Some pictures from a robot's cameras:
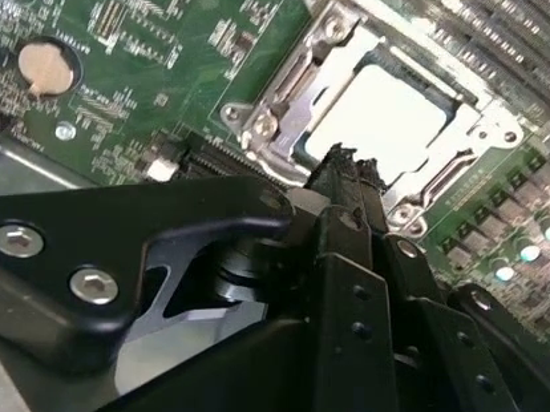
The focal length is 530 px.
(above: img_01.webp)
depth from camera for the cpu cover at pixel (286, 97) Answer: 0.20 m
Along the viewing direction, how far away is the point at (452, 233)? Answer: 0.23 m
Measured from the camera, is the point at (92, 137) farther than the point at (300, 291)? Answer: yes
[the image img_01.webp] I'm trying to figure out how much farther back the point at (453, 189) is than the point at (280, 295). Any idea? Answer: 0.10 m
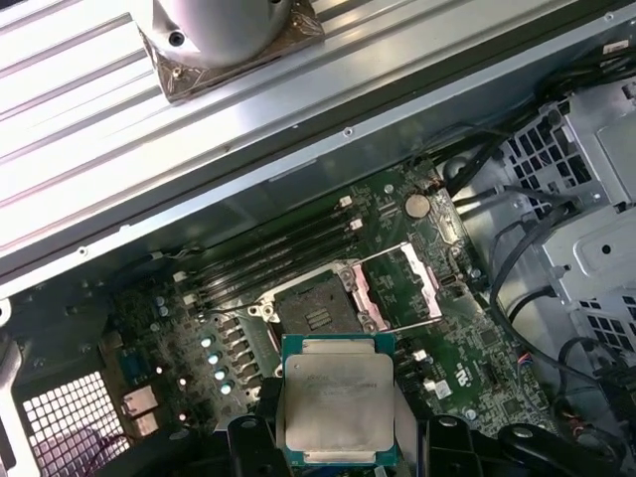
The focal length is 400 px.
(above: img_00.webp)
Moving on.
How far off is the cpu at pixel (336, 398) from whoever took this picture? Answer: 0.15 m
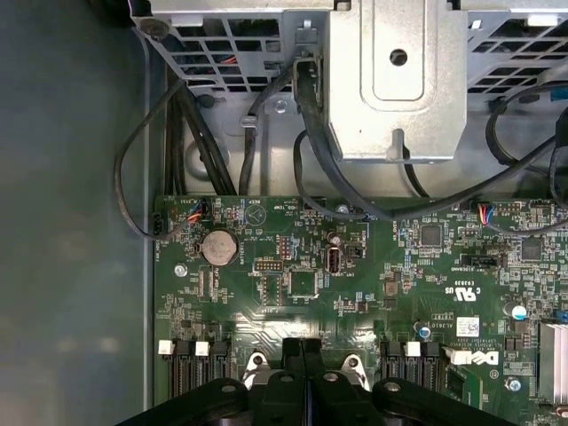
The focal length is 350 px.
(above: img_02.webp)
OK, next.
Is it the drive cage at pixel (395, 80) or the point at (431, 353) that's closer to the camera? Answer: the drive cage at pixel (395, 80)
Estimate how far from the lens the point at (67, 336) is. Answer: 0.13 m
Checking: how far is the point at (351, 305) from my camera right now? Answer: 0.21 m
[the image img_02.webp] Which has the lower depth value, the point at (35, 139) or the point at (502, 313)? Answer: the point at (35, 139)
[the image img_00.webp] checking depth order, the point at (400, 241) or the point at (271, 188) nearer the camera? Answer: the point at (271, 188)
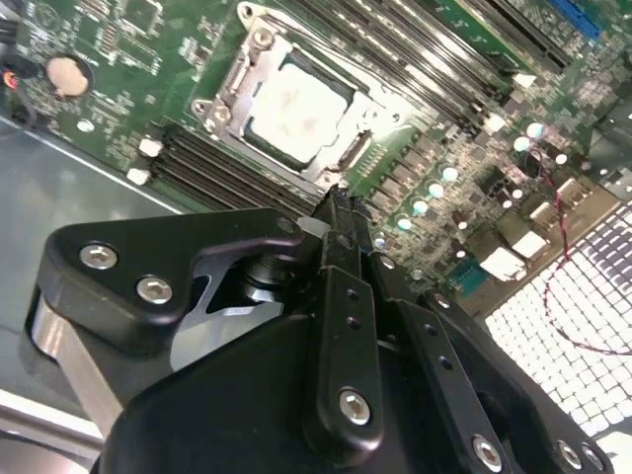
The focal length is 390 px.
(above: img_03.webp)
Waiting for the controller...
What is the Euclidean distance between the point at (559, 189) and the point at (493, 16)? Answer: 0.10 m
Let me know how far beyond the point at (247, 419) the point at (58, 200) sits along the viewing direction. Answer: 0.14 m
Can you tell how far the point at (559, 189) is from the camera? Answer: 0.22 m
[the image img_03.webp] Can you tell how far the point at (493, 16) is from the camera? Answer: 0.18 m
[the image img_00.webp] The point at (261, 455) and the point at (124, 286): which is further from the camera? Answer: the point at (124, 286)
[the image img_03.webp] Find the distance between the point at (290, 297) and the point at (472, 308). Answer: 0.18 m
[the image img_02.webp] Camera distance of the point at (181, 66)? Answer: 0.17 m
